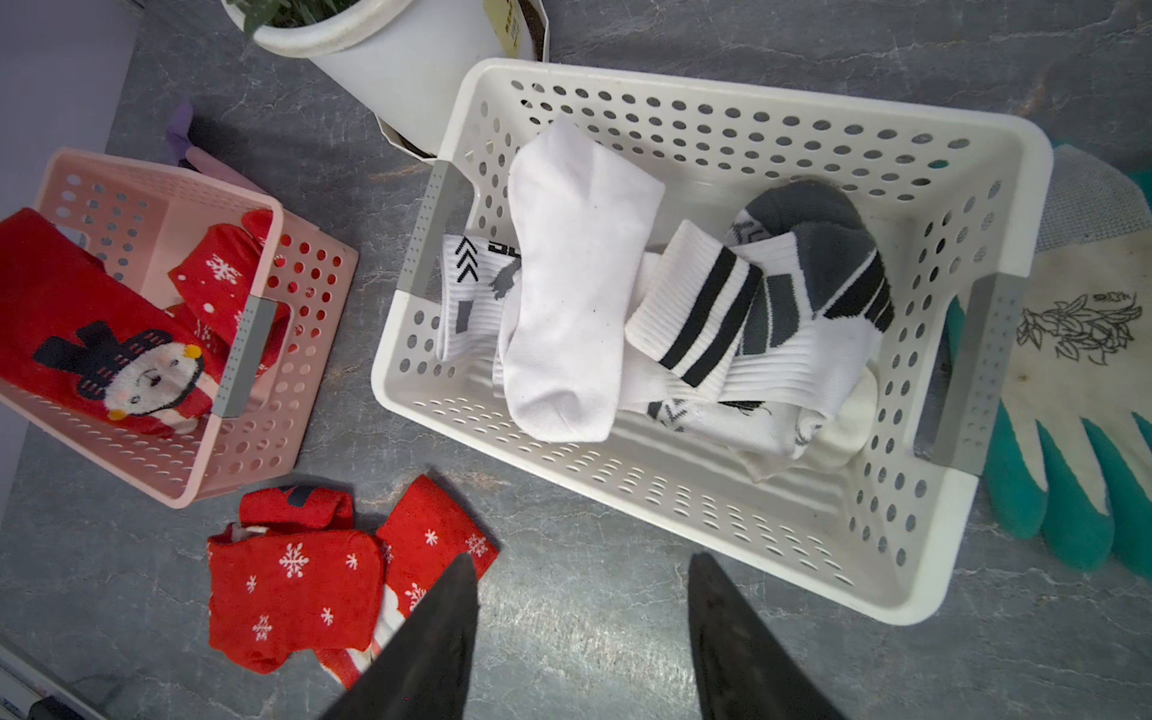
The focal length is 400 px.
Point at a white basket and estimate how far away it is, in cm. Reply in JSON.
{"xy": [942, 176], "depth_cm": 20.6}
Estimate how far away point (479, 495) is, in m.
0.305
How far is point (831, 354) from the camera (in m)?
0.199
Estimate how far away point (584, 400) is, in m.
0.211
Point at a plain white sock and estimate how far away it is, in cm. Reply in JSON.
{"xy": [582, 198], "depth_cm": 23.3}
